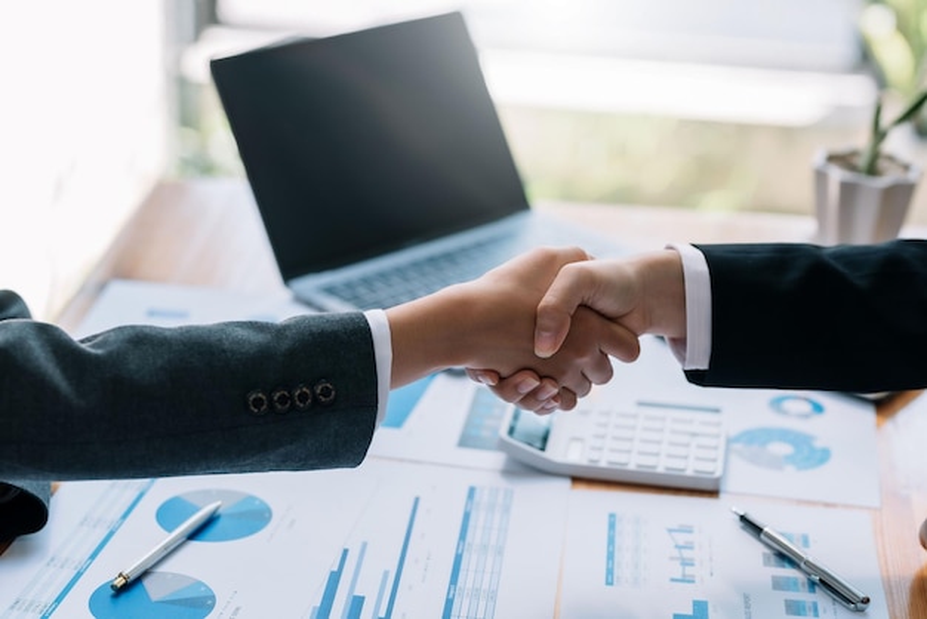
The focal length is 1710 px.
> Estimate the silver pen near (806, 563)'s real width, not how big it looks in the image. (in metres)
0.01
> Which one is more distant from the lens: the laptop near (382, 163) or the silver pen near (806, 563)?
laptop
> Give your best guess for how wide the laptop near (382, 163) is. (in metres)
0.27
> What's the distance to the laptop keyboard near (421, 276) from the camera position? (in metres)
1.43
